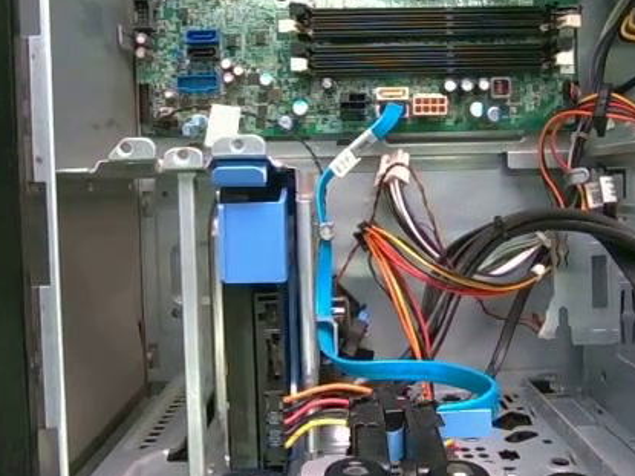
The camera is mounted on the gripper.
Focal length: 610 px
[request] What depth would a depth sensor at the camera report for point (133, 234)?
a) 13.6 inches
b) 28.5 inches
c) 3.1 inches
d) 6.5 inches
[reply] a
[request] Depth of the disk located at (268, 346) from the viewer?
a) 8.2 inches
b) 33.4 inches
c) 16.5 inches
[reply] a
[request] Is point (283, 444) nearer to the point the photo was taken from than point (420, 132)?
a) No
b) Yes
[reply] b
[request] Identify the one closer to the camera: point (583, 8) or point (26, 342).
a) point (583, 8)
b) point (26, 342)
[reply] b
